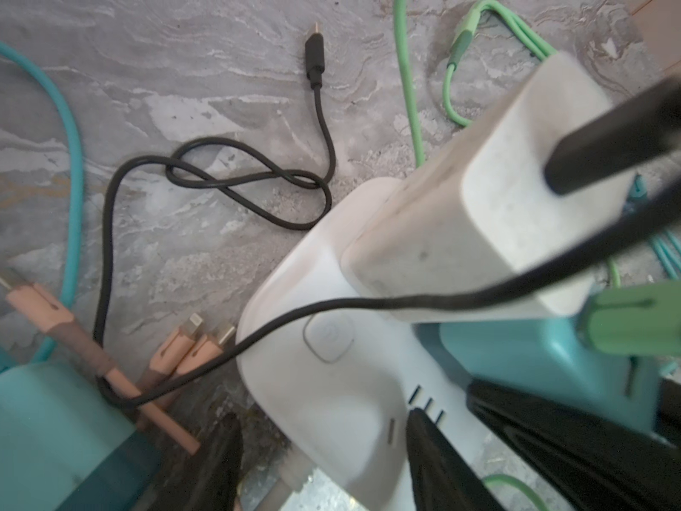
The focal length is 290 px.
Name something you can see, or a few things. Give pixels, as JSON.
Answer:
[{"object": "green connector", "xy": [665, 322]}, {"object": "black cable", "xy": [630, 128]}]

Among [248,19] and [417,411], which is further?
[248,19]

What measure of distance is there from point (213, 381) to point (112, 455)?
0.04 metres

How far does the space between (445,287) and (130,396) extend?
97 millimetres

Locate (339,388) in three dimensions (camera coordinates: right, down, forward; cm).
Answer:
(-0.1, 4.0, 9.2)

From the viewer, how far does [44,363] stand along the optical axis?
7.3 cm

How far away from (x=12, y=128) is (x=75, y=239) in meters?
0.04

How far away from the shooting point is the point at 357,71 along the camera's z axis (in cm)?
15.8

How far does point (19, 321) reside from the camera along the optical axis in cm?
8.6

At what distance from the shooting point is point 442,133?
174 mm

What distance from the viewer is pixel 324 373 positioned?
0.09m

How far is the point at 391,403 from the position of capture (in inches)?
3.84

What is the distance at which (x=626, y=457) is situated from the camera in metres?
0.06

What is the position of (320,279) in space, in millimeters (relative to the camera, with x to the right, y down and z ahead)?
(-7, 8, 95)

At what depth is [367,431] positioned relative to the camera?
9.3cm

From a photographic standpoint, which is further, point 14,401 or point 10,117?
point 10,117

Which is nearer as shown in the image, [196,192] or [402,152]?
[196,192]

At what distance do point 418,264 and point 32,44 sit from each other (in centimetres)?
15.7
